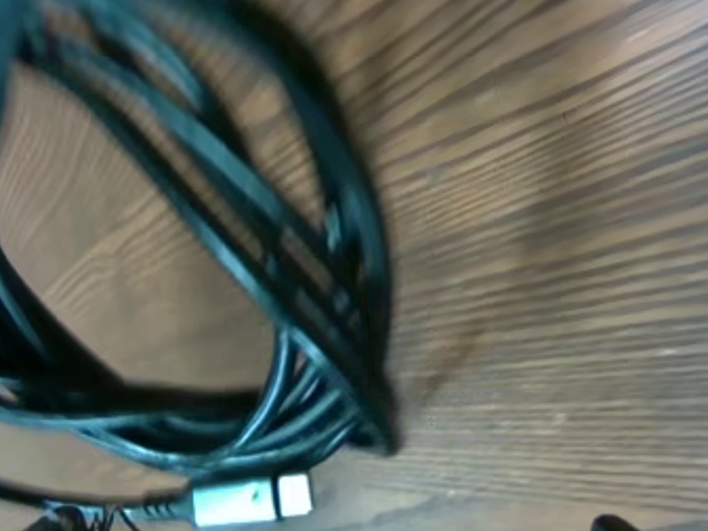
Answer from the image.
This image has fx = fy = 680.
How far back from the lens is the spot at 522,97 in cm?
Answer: 16.7
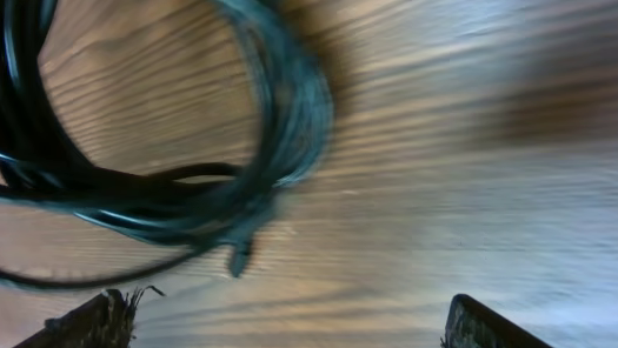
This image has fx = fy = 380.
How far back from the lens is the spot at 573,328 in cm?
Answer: 13.7
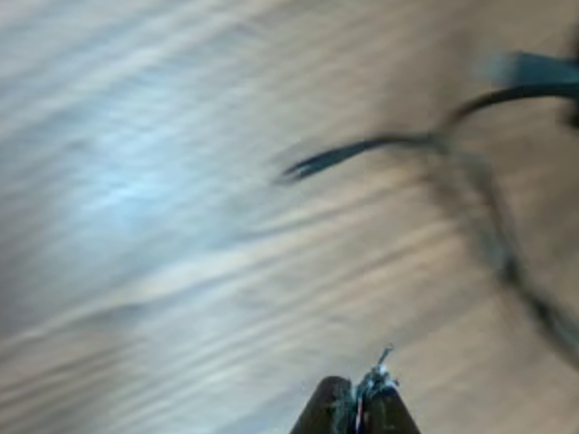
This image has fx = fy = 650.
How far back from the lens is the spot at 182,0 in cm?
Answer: 28.1
